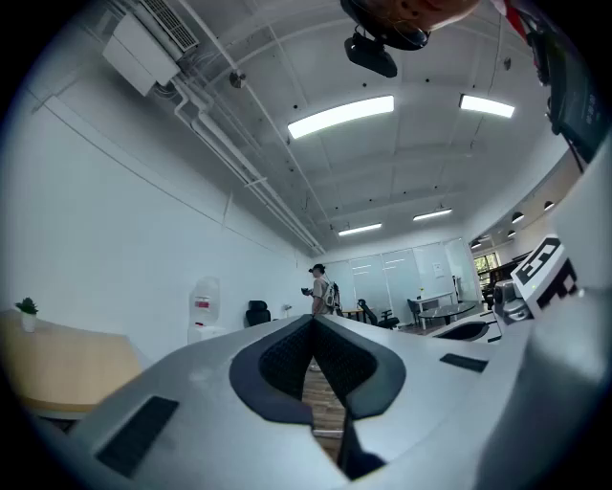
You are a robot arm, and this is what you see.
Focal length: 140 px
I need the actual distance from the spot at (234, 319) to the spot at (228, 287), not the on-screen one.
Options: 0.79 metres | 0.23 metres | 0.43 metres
0.43 metres

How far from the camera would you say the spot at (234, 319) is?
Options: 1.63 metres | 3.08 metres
1.63 metres

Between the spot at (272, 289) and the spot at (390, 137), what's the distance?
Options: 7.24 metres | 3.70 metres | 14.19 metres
3.70 metres

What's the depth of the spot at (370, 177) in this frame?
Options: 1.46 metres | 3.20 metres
3.20 metres

